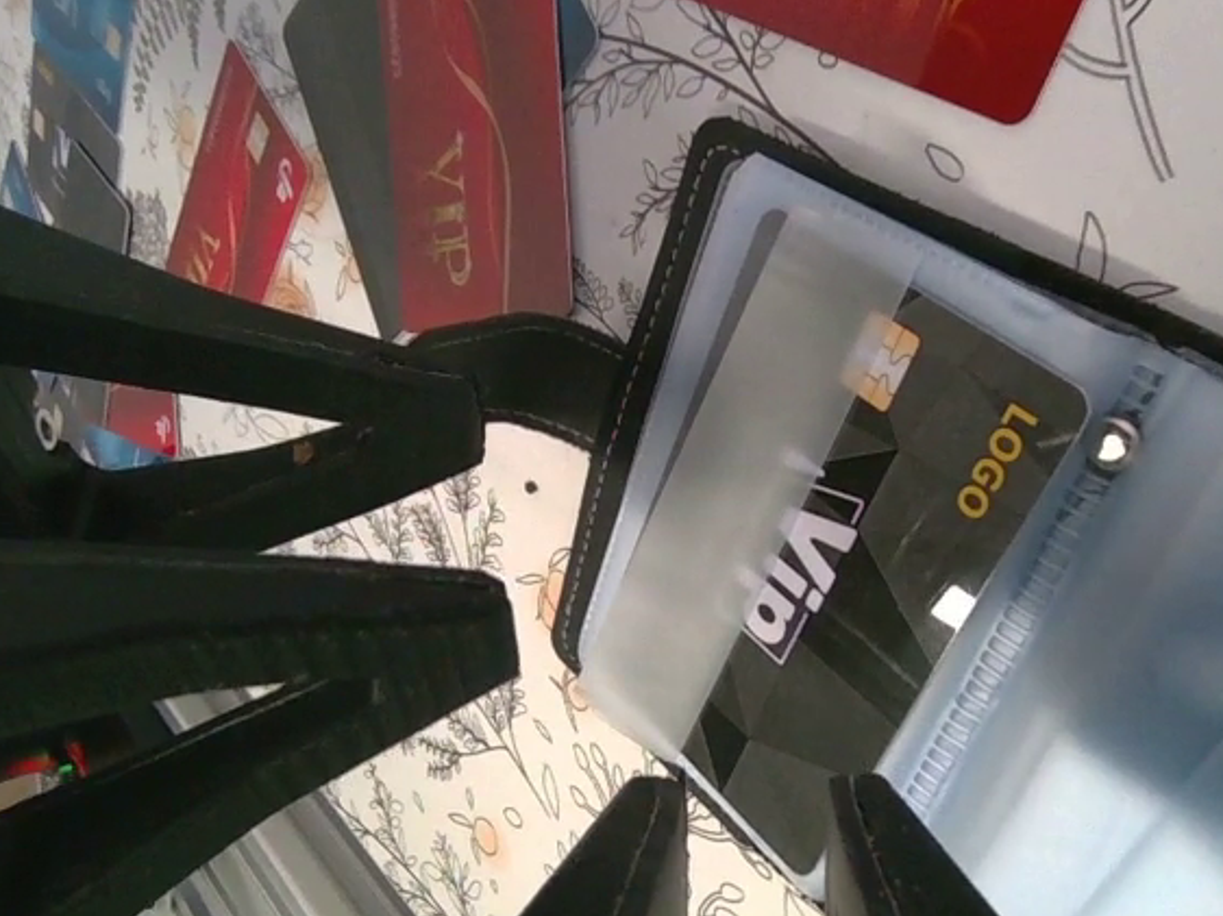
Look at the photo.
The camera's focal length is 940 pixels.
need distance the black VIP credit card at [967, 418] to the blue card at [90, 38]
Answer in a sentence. Between the black VIP credit card at [967, 418] and the blue card at [90, 38], the distance is 336 mm.
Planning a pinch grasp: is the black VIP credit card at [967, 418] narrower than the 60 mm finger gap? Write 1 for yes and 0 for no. 1
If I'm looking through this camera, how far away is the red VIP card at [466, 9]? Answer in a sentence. The camera depth at the red VIP card at [466, 9] is 180 mm.
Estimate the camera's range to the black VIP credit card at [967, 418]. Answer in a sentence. In this image, the depth of the black VIP credit card at [967, 418] is roughly 115 mm.
